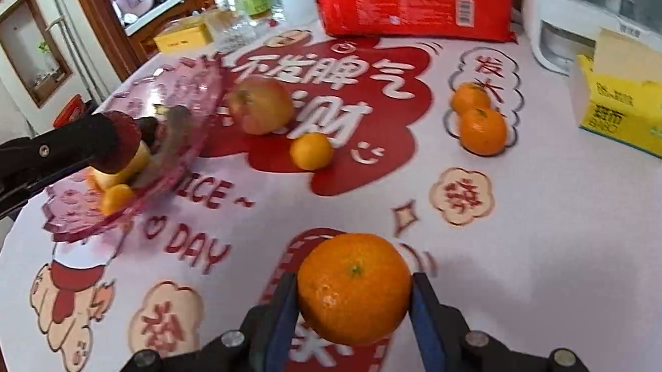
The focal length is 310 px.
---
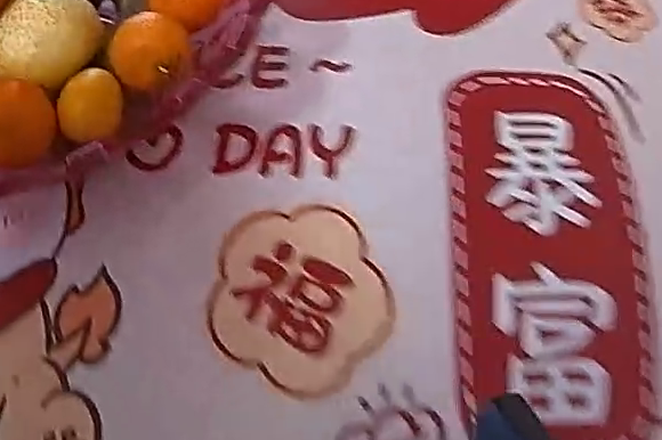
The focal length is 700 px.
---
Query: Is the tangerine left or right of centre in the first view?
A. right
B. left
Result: A
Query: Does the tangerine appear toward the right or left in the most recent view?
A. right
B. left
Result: B
